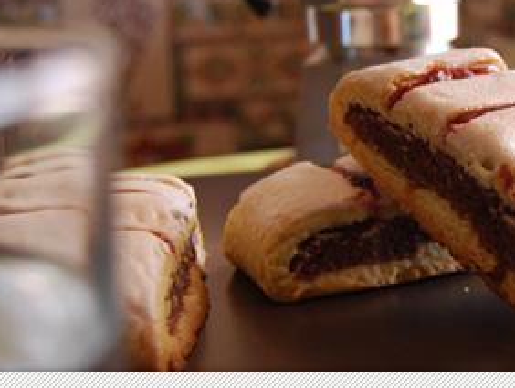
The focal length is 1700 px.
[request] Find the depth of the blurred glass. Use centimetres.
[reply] 35.3 cm
